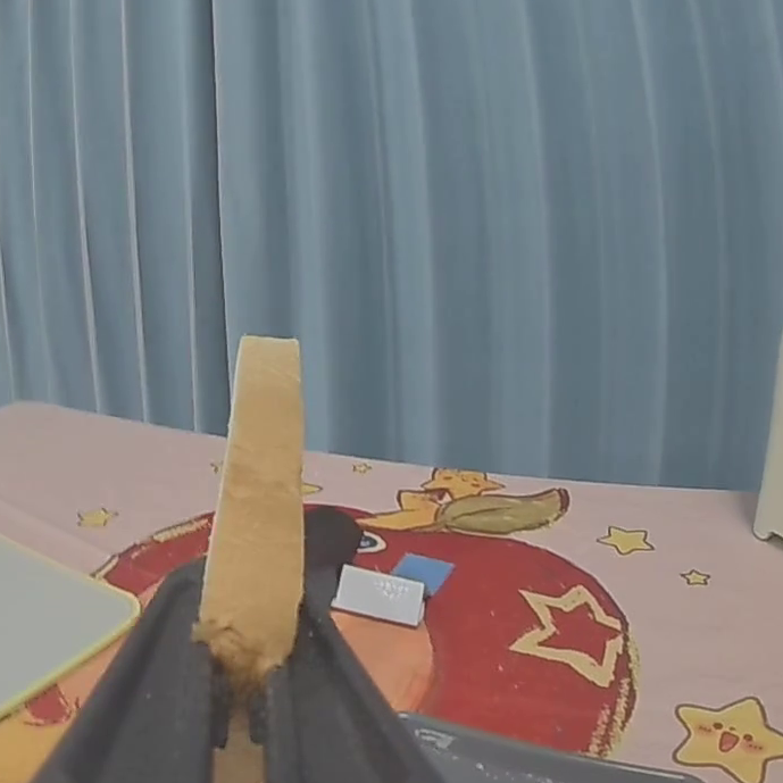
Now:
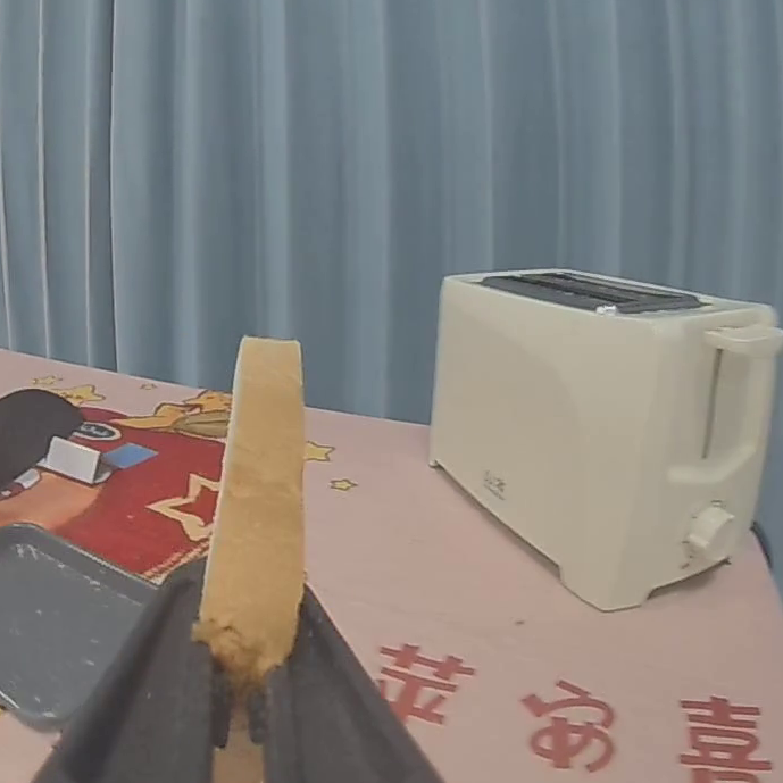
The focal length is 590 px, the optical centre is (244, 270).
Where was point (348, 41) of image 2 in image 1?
[492, 62]
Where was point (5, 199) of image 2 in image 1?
[89, 248]
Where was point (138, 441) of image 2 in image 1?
[417, 550]
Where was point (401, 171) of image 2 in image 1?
[562, 201]
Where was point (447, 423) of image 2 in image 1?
out of view
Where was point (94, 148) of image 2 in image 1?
[198, 189]
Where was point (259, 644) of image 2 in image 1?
on the gripper
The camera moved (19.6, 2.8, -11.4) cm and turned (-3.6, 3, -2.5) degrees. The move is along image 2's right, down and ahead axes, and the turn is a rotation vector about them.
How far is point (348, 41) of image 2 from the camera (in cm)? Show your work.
In image 1: (492, 62)
Lens distortion: too large to triangulate
Depth by eye ≈ 103.3 cm
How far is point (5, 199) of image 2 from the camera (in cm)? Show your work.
In image 1: (89, 248)
Lens distortion: too large to triangulate
Depth by eye ≈ 156.7 cm
